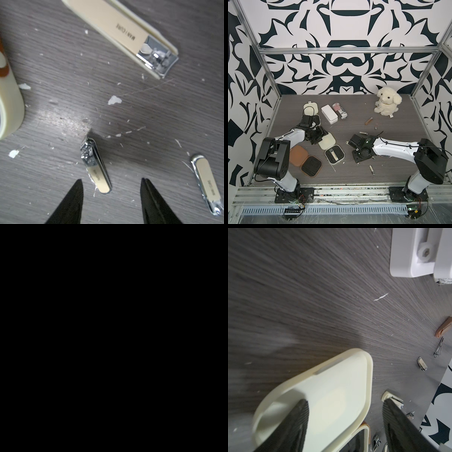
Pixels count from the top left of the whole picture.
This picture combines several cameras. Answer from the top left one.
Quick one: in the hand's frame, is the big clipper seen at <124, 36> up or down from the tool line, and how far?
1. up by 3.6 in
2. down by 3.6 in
1
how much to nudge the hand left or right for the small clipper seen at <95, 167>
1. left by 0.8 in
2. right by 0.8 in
1
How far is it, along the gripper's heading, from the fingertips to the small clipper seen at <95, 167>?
0.7 in
